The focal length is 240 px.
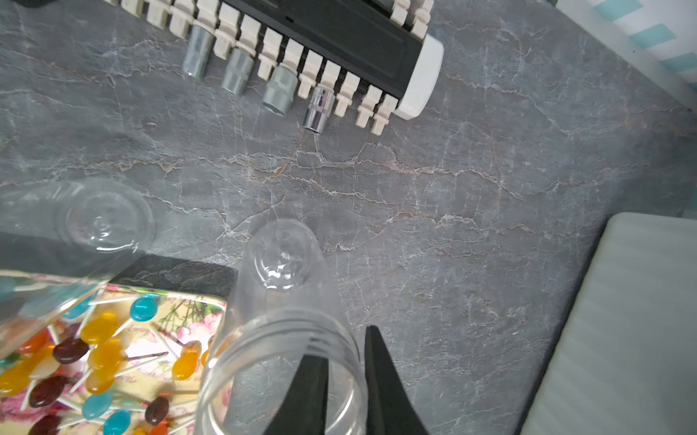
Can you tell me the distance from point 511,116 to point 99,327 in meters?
0.343

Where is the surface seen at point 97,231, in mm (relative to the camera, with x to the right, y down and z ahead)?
(-153, 12, 151)

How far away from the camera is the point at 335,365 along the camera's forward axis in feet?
0.246

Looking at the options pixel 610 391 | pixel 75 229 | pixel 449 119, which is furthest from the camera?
pixel 610 391

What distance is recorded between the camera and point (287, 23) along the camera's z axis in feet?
0.479

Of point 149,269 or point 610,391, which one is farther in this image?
point 610,391

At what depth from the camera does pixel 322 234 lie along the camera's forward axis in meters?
0.190

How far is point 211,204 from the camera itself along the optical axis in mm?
166

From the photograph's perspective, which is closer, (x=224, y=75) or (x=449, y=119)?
(x=224, y=75)

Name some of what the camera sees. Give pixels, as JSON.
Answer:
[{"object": "empty clear jar", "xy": [282, 339]}]

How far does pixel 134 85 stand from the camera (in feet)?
0.475

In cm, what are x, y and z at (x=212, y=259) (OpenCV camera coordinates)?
(-9.2, 3.2, 17.1)

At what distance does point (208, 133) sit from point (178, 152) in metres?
0.022

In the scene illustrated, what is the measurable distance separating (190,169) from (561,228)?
1.123 feet

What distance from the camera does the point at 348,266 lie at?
0.656 feet

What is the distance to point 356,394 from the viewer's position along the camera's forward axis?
0.064m

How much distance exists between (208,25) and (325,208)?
4.95 inches

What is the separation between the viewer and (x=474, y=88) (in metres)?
0.202
